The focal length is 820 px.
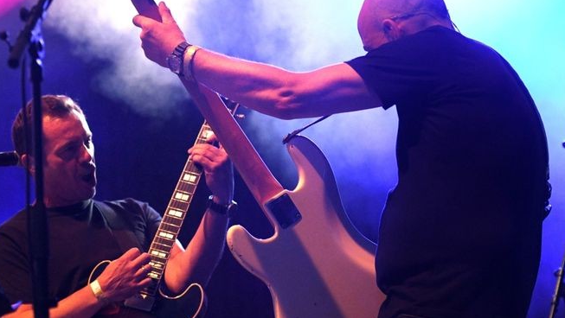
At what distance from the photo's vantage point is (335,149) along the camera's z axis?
5.97 m

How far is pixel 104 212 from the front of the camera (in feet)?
11.8

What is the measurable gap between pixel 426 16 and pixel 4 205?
4.39 metres

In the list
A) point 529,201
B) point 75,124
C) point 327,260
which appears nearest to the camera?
point 529,201

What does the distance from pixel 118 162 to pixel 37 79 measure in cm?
360

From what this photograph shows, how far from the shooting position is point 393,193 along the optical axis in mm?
2544

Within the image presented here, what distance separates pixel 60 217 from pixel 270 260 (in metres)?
0.97

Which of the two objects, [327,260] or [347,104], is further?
[327,260]

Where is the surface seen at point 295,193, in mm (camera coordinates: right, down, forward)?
(51, 139, 3229)

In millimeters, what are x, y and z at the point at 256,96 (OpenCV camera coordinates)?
(-82, -198, 2604)

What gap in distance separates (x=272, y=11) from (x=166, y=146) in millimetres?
1236

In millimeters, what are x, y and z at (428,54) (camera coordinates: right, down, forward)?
(449, -322, 2523)

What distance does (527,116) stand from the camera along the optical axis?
2.58 m

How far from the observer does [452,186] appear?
2.40 m

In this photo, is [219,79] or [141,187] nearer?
[219,79]

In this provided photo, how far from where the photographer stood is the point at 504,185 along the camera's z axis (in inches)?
95.7

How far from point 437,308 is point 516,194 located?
437 mm

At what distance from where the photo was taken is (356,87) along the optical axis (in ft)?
8.20

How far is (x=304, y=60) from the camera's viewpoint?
5.90 metres

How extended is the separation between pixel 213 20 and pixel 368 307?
3434 millimetres

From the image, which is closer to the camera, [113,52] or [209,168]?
[209,168]

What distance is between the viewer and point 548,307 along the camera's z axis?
5871 mm

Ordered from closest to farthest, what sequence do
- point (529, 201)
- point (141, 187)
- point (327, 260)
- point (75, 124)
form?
point (529, 201)
point (327, 260)
point (75, 124)
point (141, 187)
